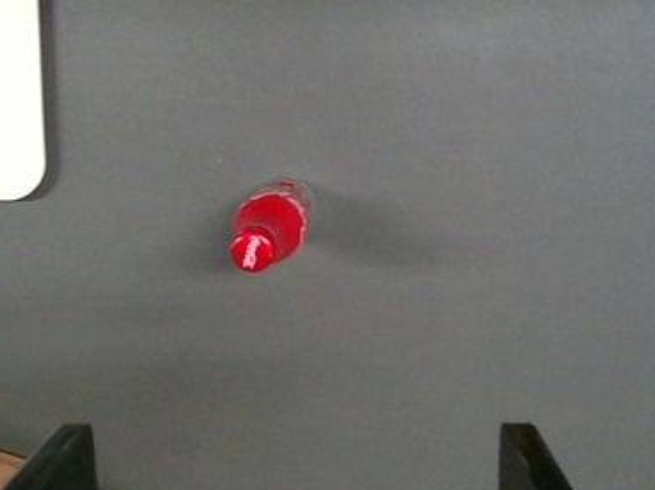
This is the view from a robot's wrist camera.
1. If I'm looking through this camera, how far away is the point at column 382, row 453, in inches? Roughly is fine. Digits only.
26
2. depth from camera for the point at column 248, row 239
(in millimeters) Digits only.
437
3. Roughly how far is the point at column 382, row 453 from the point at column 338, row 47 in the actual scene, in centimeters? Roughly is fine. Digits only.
38
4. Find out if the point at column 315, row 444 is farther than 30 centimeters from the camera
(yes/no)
Yes.
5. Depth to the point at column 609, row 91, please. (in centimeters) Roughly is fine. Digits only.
59
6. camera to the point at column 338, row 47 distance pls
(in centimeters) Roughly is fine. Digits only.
58
